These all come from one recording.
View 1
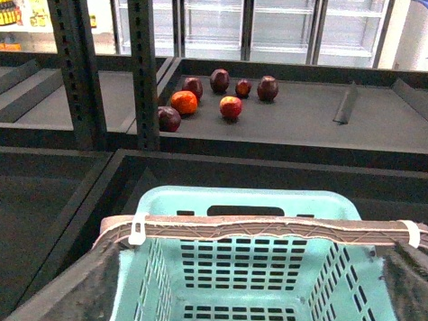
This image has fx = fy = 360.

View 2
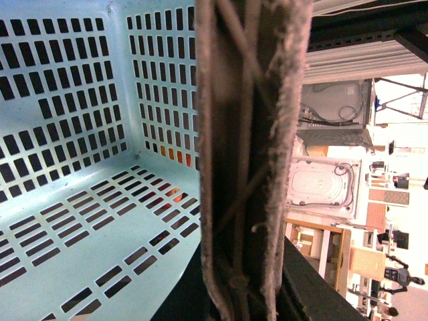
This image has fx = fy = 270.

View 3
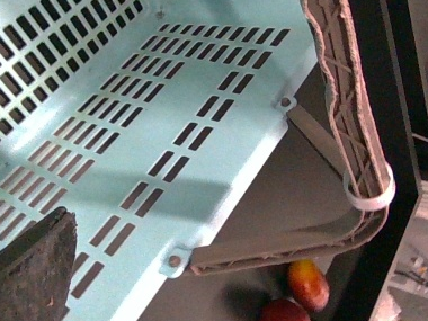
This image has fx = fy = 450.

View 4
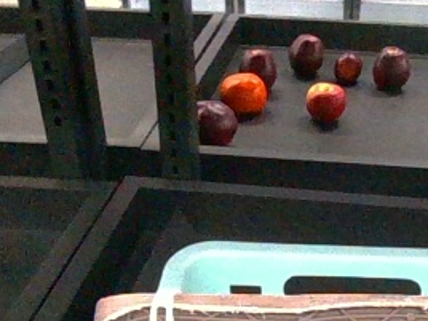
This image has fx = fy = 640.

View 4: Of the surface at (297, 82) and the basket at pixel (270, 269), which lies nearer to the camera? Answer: the basket at pixel (270, 269)
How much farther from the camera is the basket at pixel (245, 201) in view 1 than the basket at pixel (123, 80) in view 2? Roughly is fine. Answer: 17 cm
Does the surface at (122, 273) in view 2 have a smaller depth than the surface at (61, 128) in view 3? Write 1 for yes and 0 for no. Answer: 1
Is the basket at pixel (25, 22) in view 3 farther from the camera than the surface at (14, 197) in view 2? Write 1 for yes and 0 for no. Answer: 1
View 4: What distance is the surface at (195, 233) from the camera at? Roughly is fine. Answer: 84 cm
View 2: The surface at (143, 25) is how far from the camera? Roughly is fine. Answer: 28 cm
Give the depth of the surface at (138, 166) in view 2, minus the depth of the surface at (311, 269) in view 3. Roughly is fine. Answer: -42 cm
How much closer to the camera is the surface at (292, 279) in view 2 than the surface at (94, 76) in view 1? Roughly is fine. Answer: 74 cm
